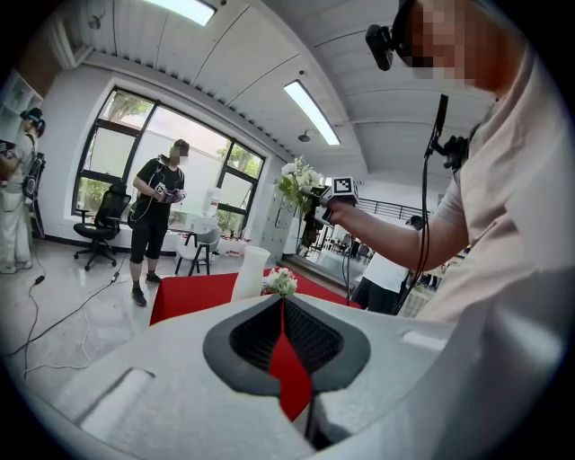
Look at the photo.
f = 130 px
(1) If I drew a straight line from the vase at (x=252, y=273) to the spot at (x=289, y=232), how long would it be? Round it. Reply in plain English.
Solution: Taking depth into account, the vase at (x=252, y=273) and the spot at (x=289, y=232) are 317 cm apart.
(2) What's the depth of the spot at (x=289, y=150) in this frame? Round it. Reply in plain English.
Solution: The distance between the lens and the spot at (x=289, y=150) is 321 cm.
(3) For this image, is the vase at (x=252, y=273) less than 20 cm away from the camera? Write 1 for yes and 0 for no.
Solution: 0
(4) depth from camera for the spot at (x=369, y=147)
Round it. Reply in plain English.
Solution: The spot at (x=369, y=147) sits 211 cm from the camera.
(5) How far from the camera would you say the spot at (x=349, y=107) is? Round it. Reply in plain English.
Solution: The z-distance from the camera to the spot at (x=349, y=107) is 144 cm.
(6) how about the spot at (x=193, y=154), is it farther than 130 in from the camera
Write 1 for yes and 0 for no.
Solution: 0
